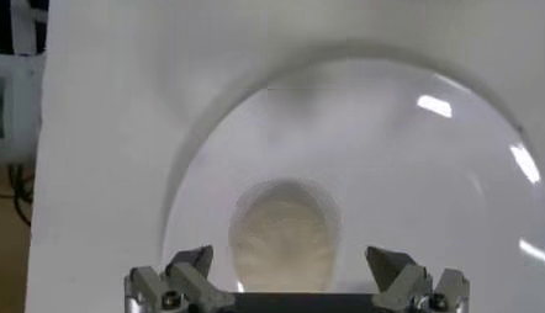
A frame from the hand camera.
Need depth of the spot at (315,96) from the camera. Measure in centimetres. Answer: 31.7cm
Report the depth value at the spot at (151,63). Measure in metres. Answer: 0.327m
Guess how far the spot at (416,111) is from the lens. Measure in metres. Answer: 0.328m
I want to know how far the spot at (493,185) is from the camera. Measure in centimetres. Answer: 33.5cm
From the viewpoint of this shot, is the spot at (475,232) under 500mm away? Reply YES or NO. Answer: YES
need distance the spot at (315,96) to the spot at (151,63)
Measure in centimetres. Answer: 13.5cm
